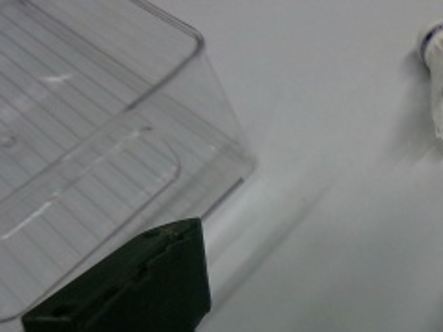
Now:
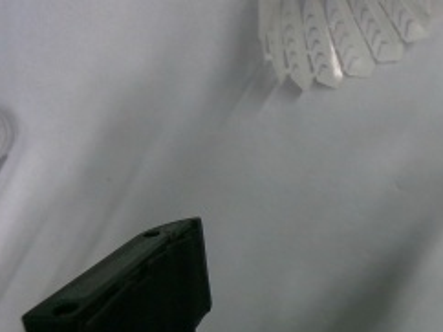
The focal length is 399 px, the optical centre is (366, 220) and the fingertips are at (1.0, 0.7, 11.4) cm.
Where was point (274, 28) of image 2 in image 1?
[435, 108]
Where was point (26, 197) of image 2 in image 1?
[246, 206]
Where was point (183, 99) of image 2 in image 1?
[364, 156]
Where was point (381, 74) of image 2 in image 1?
out of view
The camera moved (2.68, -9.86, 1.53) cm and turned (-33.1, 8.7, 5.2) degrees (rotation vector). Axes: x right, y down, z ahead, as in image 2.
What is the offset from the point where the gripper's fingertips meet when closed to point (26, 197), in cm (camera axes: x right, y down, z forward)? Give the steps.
Same point in image 1: (246, 206)
Lens distortion: small
Without the rotation = (246, 206) rotated by (33.1, -8.7, -5.2) degrees = (125, -52)
Parallax in y = -52 - 197 = -249 px
Pixels from centre = -52 - 220 = -272 px
Depth = (focal length · move down - pixels from centre · move ahead) / parallax = (399 · (-9.86) - (-272) · 1.53) / (-249) = (-3934.14 - (-416.16)) / (-249) = -3517.98 / (-249) = 14.1 cm
Right of the camera ≈ -12.2 cm
Down from the camera ≈ -0.8 cm
Offset = (right, down, depth) - fingertips = (-12.2, -0.8, 14.1) - (1.0, 0.7, 11.4) = (-13.2, -1.5, 2.7) cm
Would the fingertips close on that exact spot? no
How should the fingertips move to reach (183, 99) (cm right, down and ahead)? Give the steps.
Same point in image 1: (364, 156)
Lens distortion: small
Without the rotation = (364, 156) rotated by (33.1, -8.7, -5.2) degrees = (269, -142)
Parallax in y = -142 - 99 = -241 px
Pixels from centre = -142 - 220 = -362 px
Depth = (focal length · move down - pixels from centre · move ahead) / parallax = (399 · (-9.86) - (-362) · 1.53) / (-241) = (-3934.14 - (-553.86)) / (-241) = -3380.28 / (-241) = 14.0 cm
Right of the camera = (x - centre x) · depth / focal length = (183 - 366) · 14.0 / 399 = -6.4 cm
Down from the camera = (y - centre y) · depth / focal length = (99 - 220) · 14.0 / 399 = -4.2 cm
Offset = (right, down, depth) - fingertips = (-6.4, -4.2, 14.0) - (1.0, 0.7, 11.4) = (-7.4, -4.9, 2.6) cm
Would the fingertips close on that exact spot? no
